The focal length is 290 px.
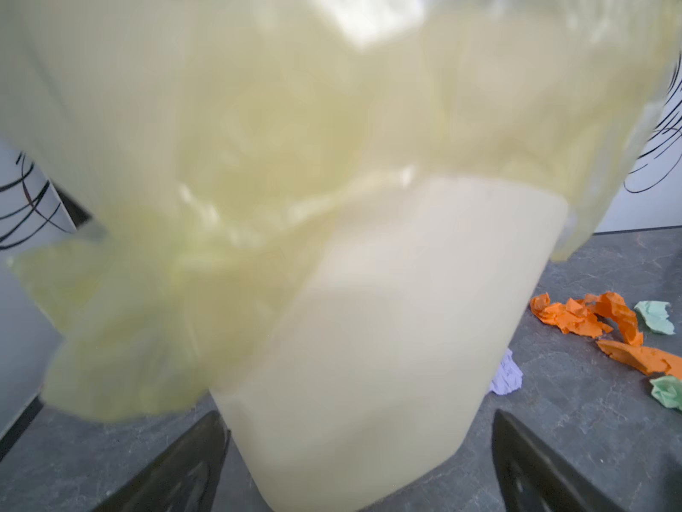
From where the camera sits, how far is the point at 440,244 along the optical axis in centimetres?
7.8

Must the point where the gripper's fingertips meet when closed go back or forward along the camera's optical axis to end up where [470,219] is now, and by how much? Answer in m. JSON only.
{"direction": "back", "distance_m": 0.018}

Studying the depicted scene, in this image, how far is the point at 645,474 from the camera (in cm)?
21.3

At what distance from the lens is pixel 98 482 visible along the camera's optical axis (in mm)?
235

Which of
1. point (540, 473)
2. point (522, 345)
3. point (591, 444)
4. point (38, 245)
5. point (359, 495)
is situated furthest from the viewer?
point (38, 245)

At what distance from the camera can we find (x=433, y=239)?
0.247 feet

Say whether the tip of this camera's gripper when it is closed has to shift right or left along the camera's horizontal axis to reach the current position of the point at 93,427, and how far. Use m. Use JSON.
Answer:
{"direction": "left", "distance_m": 0.228}

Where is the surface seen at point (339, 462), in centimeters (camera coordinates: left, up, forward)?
(0.0, -10.0, 14.7)

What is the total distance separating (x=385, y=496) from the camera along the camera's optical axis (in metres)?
0.21

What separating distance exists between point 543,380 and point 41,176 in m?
0.65

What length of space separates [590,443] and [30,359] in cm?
59.9

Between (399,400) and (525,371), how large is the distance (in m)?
0.25

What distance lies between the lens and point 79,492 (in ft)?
0.76

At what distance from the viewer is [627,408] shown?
25.7 cm

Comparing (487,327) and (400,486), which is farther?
(400,486)

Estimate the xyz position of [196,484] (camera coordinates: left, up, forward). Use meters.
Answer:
(0.040, -0.060, 0.082)

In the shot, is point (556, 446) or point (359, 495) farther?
point (556, 446)

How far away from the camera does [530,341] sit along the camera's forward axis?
0.33 meters

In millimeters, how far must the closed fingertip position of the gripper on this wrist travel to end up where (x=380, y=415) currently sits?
45

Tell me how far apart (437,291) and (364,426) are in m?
0.08

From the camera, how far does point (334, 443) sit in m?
0.14

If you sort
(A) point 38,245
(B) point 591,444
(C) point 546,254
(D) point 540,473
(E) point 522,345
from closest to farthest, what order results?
(D) point 540,473, (C) point 546,254, (B) point 591,444, (E) point 522,345, (A) point 38,245

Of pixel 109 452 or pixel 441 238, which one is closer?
pixel 441 238

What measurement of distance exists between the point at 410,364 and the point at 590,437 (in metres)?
0.25

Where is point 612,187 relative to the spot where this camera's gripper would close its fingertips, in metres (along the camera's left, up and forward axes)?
(-0.104, 0.078, 0.015)

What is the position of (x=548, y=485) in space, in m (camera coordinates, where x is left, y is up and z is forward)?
(-0.048, -0.050, 0.063)

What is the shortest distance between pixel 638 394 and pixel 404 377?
0.32 metres
